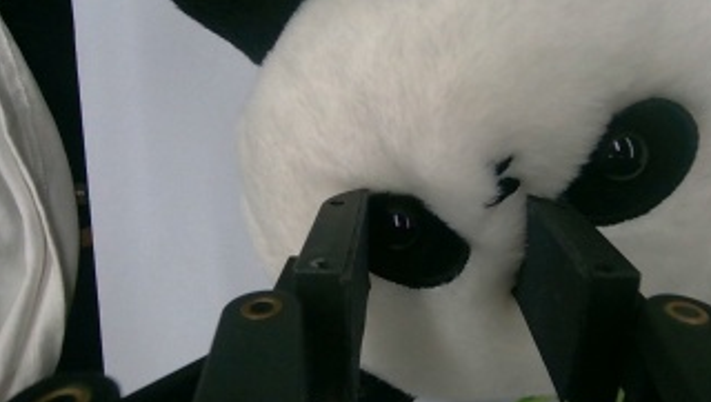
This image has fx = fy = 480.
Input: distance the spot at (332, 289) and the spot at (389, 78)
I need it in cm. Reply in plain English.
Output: Just about 4.3 centimetres.
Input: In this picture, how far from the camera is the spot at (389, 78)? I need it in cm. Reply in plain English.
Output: That's 9.1 centimetres.
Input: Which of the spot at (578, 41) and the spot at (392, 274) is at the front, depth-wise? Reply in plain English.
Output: Should be the spot at (578, 41).
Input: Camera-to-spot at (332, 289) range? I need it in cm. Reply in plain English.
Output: About 7.0 centimetres from the camera.
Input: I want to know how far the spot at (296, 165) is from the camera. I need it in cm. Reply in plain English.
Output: I'd say 10.5 centimetres.
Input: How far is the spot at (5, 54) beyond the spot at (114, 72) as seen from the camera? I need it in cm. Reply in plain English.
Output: Depth difference is 7.3 centimetres.
